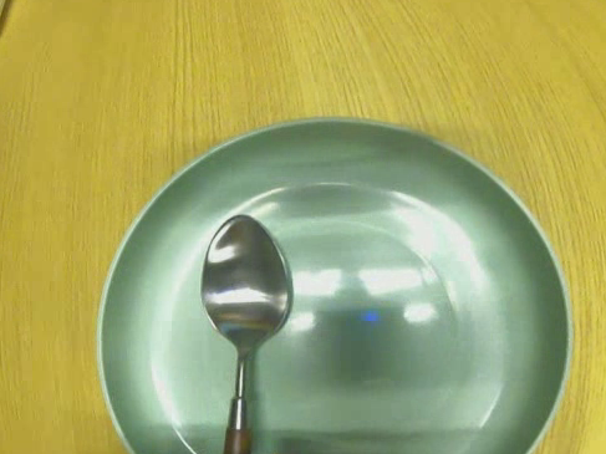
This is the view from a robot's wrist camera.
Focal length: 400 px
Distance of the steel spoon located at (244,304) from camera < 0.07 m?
no
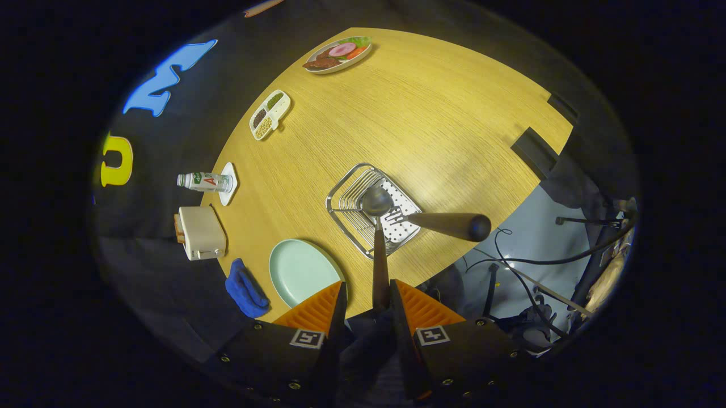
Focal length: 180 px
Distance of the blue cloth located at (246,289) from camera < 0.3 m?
no
